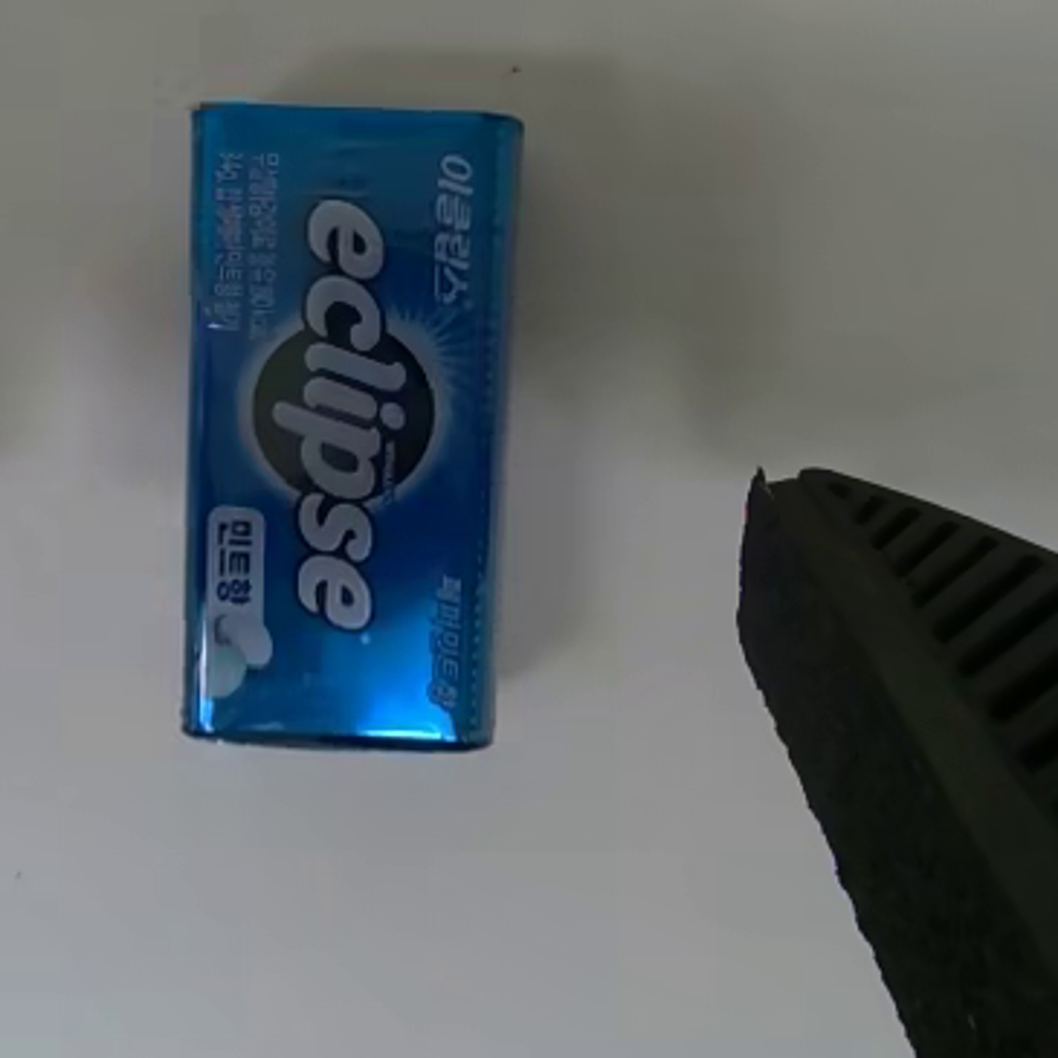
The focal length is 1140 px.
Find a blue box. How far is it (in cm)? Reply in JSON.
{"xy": [352, 230], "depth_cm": 12.9}
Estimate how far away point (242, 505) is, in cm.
13.3
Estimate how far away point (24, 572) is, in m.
0.16
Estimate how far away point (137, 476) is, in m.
0.16
